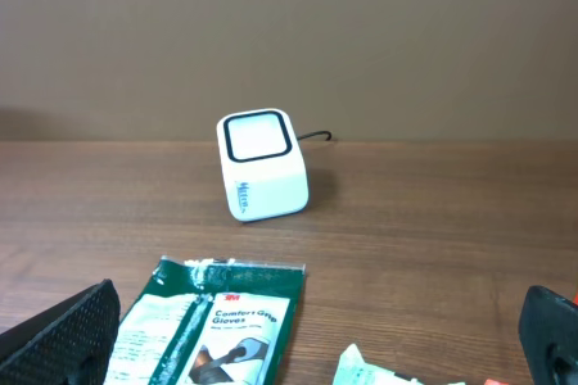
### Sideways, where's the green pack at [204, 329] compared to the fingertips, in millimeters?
left 88 millimeters

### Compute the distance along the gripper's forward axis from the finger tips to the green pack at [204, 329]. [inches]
6.2 inches

